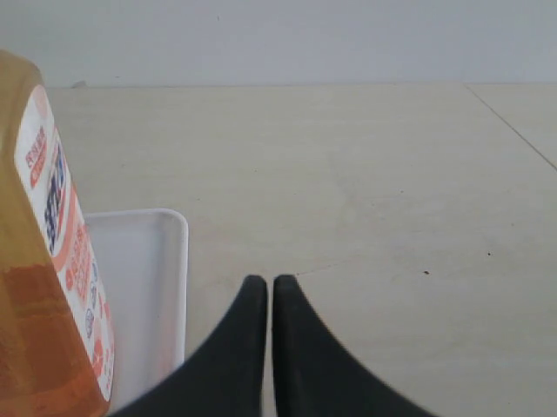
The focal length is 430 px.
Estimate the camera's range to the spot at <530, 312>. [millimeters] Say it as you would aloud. Three hundred thirty millimetres
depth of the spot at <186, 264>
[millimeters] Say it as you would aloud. Three hundred fifty-three millimetres
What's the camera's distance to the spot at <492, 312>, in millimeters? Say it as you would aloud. Three hundred twenty-nine millimetres
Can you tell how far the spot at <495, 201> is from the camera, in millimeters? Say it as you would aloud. Four hundred forty-one millimetres
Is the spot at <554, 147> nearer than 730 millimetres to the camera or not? Yep
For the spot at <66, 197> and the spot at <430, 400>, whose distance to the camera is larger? The spot at <430, 400>
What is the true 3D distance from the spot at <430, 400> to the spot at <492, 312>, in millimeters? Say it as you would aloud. Ninety-six millimetres
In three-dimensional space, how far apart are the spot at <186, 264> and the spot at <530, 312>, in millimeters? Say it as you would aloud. Two hundred seventy millimetres
